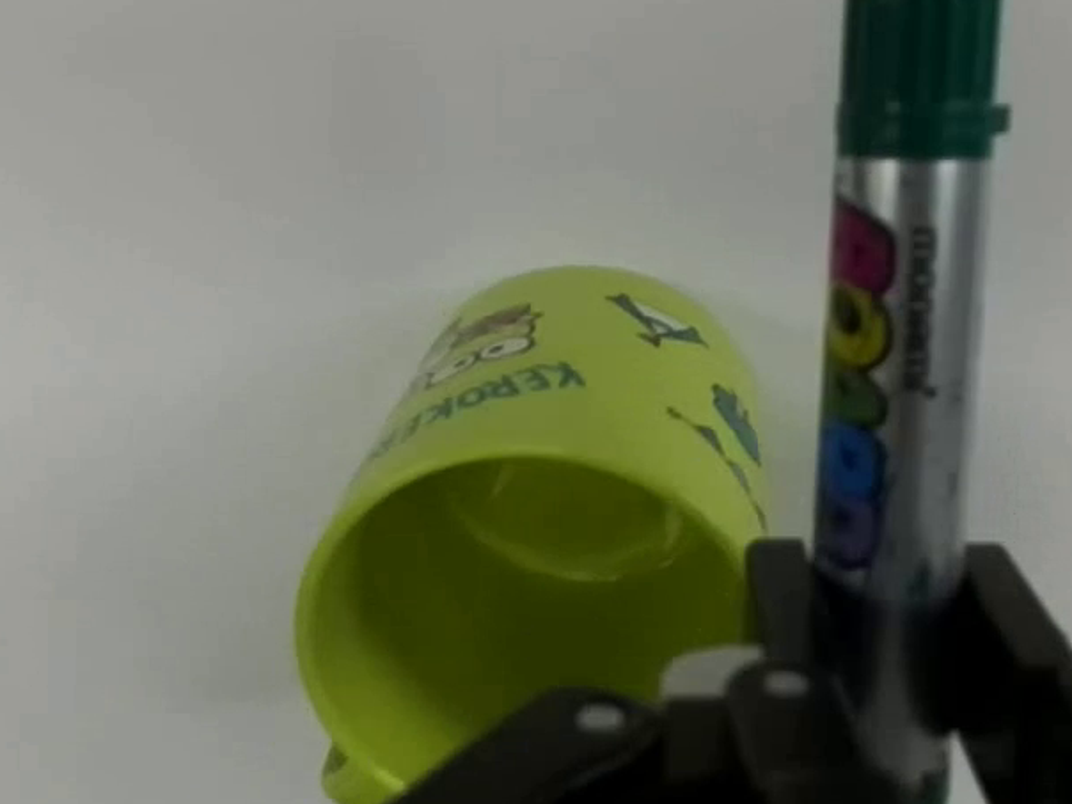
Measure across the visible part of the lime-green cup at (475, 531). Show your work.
True span ≈ 9.4 cm
Edges: (296, 603), (751, 421)
Apparent span = √((751 − 296)² + (603 − 421)²) = 490 px
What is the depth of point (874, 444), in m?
0.148
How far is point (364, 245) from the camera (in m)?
0.295
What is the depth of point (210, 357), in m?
0.310
